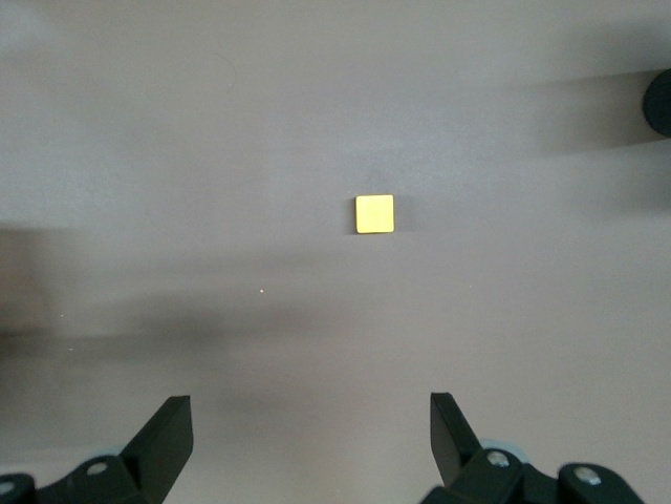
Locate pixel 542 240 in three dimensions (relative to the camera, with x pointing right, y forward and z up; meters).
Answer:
(0.299, 0.590, 0.018)

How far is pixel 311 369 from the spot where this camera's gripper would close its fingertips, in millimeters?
476

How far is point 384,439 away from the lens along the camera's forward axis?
2.094 ft

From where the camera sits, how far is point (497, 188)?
0.581 meters

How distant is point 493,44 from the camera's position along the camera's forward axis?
0.554 meters

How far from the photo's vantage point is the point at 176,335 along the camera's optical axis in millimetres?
622

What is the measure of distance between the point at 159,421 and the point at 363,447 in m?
0.573

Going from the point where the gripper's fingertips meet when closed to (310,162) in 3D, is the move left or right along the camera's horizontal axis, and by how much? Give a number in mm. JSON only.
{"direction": "left", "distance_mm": 28}

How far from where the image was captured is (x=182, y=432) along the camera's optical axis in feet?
0.476

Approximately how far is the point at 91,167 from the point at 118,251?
12.8 centimetres

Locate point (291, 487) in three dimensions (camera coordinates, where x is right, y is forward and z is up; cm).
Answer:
(-7.5, 65.4, -37.9)

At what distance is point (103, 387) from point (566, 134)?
79.4 cm

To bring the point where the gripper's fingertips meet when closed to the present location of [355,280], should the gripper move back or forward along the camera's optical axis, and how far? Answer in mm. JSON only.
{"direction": "forward", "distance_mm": 441}

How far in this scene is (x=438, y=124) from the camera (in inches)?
22.47

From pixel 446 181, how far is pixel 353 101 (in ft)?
0.567

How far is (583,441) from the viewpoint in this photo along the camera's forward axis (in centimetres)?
63.1

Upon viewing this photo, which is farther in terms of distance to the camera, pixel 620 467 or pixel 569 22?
pixel 620 467

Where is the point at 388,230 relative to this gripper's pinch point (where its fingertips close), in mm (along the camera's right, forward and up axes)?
(79, 390, 91)

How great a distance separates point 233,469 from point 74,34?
2.270 feet

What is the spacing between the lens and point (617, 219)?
58.3 centimetres

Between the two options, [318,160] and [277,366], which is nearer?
[318,160]

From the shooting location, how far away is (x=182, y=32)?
22.05 inches

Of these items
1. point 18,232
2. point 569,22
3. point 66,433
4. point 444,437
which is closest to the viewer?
point 444,437

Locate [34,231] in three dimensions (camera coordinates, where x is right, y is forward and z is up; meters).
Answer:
(-0.456, 0.603, 0.033)

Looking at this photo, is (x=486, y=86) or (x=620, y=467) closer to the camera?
(x=486, y=86)

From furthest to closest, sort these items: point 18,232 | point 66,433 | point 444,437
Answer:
1. point 66,433
2. point 18,232
3. point 444,437

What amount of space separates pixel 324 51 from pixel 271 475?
0.650 metres
